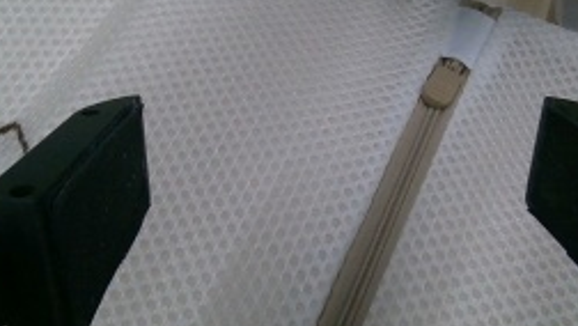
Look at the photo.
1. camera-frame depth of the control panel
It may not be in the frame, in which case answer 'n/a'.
n/a
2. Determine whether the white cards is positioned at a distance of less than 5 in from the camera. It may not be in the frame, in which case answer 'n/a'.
n/a
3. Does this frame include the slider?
Yes
